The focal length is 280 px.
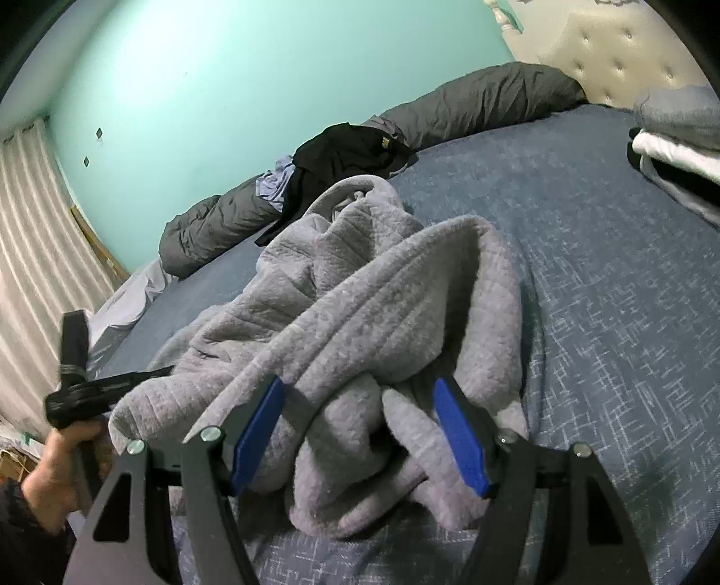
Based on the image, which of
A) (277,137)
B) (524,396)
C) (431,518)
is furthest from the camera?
(277,137)

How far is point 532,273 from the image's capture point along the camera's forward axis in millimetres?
221

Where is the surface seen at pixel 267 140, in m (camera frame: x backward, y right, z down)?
(-1.038, -0.416, -0.759)

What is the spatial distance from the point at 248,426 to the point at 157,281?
58.32 inches

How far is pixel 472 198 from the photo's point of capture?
38.6 cm

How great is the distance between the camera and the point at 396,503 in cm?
12.4

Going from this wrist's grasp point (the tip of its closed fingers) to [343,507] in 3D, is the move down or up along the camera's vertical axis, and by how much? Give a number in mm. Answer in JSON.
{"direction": "down", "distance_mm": 67}

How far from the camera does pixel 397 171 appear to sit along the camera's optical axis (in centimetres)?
69.5

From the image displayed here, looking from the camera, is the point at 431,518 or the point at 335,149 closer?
the point at 431,518

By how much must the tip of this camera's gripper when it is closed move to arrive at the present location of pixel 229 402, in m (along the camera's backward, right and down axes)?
(0.012, -0.063, 0.009)

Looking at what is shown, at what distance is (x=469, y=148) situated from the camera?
23.45 inches

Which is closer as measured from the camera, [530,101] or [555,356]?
[555,356]

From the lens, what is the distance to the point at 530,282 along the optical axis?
0.215 meters

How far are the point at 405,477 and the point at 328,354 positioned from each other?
0.075m

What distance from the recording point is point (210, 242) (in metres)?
0.911

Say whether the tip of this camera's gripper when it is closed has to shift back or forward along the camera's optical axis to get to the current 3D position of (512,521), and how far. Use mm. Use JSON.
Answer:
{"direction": "back", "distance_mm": 89}

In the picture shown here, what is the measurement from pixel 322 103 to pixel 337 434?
123.8cm

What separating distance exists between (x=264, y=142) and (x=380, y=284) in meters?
1.250

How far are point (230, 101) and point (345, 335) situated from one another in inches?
53.82

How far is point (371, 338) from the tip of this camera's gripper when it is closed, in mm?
23

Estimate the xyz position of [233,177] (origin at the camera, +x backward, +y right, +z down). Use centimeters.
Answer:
(-114.4, -61.4, -64.1)

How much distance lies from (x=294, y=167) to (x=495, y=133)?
632 mm

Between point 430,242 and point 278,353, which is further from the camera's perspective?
point 430,242

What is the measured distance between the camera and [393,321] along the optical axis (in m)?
0.140

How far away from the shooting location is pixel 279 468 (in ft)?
0.378

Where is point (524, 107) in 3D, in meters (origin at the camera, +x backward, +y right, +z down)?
(-0.545, 0.490, -0.593)

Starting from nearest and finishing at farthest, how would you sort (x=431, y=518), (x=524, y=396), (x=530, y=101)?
1. (x=431, y=518)
2. (x=524, y=396)
3. (x=530, y=101)
